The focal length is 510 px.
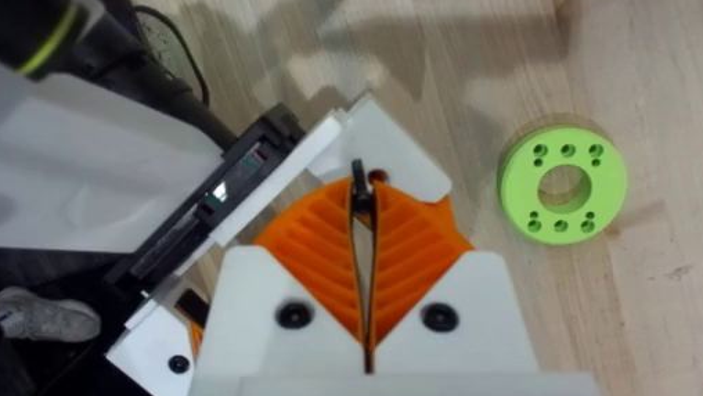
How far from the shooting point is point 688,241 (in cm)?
38.1

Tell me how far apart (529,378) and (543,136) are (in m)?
0.271

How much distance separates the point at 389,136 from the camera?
206 millimetres

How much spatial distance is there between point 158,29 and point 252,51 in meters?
0.070

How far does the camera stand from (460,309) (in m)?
0.132

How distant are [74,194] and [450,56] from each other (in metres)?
0.273

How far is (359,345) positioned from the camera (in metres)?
0.128

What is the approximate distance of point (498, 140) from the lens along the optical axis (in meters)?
0.371

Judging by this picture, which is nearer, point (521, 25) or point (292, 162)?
point (292, 162)

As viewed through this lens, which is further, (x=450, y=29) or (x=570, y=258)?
(x=570, y=258)

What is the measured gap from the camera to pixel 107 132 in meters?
0.147

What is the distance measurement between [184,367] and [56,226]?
10.5 cm

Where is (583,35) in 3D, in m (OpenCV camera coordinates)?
(0.159, -0.112, 0.345)

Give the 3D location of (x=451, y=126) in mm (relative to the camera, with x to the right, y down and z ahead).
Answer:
(74, -53, 371)

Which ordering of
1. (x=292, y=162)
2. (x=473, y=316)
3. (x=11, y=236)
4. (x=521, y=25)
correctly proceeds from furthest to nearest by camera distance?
(x=521, y=25)
(x=292, y=162)
(x=11, y=236)
(x=473, y=316)

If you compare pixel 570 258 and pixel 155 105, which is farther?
pixel 570 258

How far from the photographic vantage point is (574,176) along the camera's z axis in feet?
1.217

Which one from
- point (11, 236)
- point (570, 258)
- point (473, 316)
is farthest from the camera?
point (570, 258)

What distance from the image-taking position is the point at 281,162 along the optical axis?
0.647 ft

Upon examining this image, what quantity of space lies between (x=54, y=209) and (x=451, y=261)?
12.2 cm

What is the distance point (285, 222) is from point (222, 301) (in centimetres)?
4.1

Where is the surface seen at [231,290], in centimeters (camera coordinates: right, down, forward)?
(-3.5, 2.7, 15.0)

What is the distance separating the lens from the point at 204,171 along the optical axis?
19.6 cm
